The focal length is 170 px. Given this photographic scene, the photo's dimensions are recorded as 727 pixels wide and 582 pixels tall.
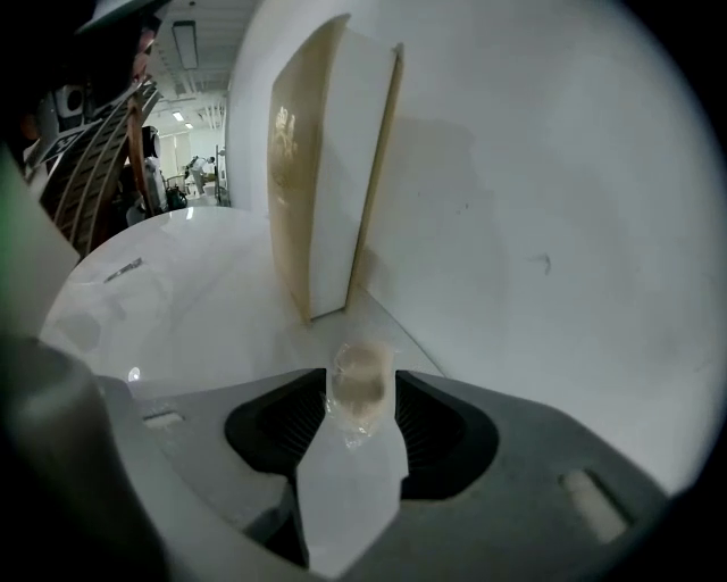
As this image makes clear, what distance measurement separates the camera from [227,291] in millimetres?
182

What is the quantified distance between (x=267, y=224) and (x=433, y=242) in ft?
1.260

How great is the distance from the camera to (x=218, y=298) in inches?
6.74

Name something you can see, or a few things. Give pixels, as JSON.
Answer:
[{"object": "small clear bottle", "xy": [360, 366]}]

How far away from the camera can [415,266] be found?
0.444 ft

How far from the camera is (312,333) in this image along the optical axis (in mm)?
163

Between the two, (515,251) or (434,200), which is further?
(434,200)

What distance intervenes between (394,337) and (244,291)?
0.185 metres

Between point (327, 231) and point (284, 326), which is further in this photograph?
point (284, 326)

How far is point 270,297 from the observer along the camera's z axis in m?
0.189

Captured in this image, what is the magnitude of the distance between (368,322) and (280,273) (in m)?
0.138

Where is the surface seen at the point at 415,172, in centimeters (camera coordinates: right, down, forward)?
(3.8, -8.2, 10.8)

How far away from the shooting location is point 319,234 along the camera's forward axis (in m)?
0.119

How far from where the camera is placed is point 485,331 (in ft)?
0.334

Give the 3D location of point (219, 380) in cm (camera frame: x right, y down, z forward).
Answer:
(-12.3, 8.1, 11.1)

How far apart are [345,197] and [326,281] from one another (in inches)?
2.89

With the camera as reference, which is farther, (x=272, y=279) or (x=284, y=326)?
(x=272, y=279)

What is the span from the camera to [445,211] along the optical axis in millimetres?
102
